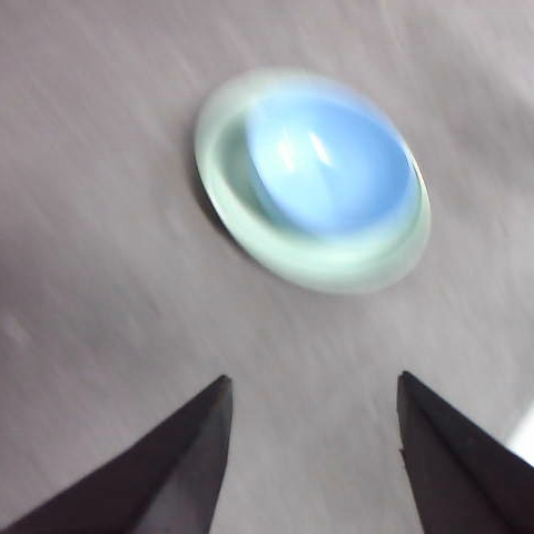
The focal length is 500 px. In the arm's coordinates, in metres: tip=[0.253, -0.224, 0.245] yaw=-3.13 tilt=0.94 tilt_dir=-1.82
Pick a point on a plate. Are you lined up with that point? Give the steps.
Plate: at (381, 261)
Going straight down, the gripper lands at: (196, 496)
Offset right in the picture ≈ 0.134 m
Offset up in the picture ≈ 0.189 m
Picture right, in the arm's axes = (cos(yaw), sin(yaw)) = (cos(-3.13), sin(-3.13)) = (-1.000, -0.012)
Picture up, in the arm's axes = (-sin(yaw), cos(yaw)) = (0.012, -1.000)
Move = offset right × picture right + offset up × picture up = 0.134 × (-1.000, -0.012) + 0.189 × (0.012, -1.000) = (-0.132, -0.191) m
Target = tip + move = (0.253, -0.224) + (-0.132, -0.191) = (0.121, -0.415) m
Distance to move = √((-0.132)² + (-0.191)²) = 0.232 m
Lined up (within 0.02 m)? 0.232 ≥ 0.02, so no
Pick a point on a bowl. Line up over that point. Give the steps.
Bowl: at (326, 161)
Going straight down, the gripper lands at: (196, 496)
Offset right in the picture ≈ 0.078 m
Offset up in the picture ≈ 0.273 m
Picture right, in the arm's axes = (cos(yaw), sin(yaw)) = (cos(-3.13), sin(-3.13)) = (-1.000, -0.012)
Picture up, in the arm's axes = (-sin(yaw), cos(yaw)) = (0.012, -1.000)
Move = offset right × picture right + offset up × picture up = 0.078 × (-1.000, -0.012) + 0.273 × (0.012, -1.000) = (-0.075, -0.274) m
Target = tip + move = (0.253, -0.224) + (-0.075, -0.274) = (0.178, -0.498) m
Distance to move = √((-0.075)² + (-0.274)²) = 0.284 m
Lined up before moving (within 0.02 m)? 0.284 ≥ 0.02, so no
